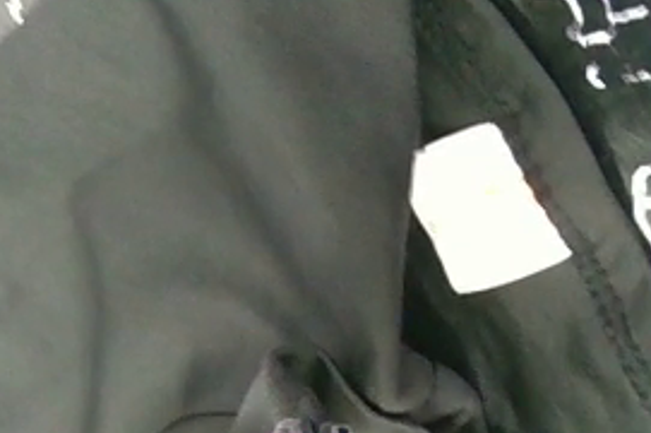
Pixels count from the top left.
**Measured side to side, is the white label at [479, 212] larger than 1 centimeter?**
Yes.

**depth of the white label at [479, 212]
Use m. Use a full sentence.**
The camera sees the white label at [479, 212] at a depth of 0.186 meters.

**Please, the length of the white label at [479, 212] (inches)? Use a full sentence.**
Measured along its longest side, the white label at [479, 212] is about 1.3 inches.

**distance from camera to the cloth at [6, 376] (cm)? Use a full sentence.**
The cloth at [6, 376] lies at roughly 25.4 centimeters from the camera.

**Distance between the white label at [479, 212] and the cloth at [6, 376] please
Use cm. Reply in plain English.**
Straight-line distance, the white label at [479, 212] to the cloth at [6, 376]: 14.0 centimeters.

